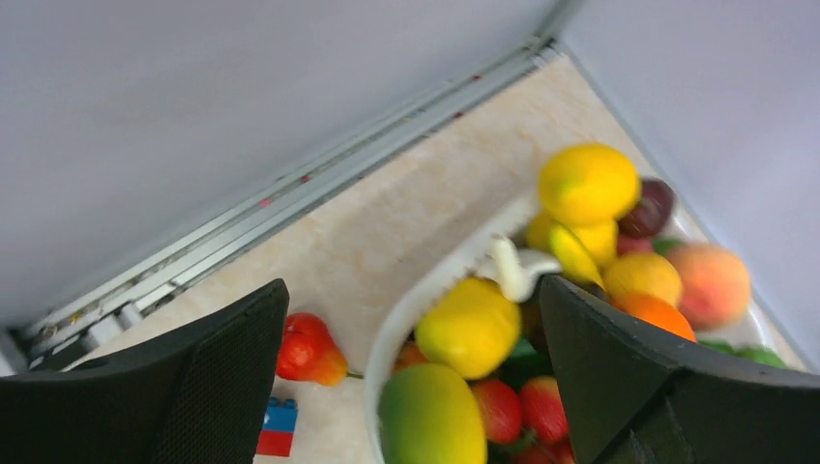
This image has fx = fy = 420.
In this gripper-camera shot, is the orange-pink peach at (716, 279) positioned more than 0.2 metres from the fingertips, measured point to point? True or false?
true
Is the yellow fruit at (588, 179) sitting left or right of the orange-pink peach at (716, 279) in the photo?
left
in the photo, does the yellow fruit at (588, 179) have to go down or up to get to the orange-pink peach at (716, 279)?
down
